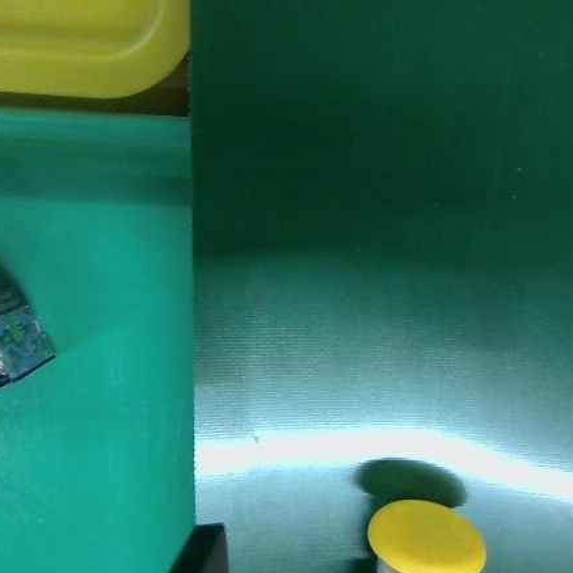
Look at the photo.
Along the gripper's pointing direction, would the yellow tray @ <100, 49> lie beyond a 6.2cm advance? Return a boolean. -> true
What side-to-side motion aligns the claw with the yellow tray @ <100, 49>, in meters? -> left: 0.109m
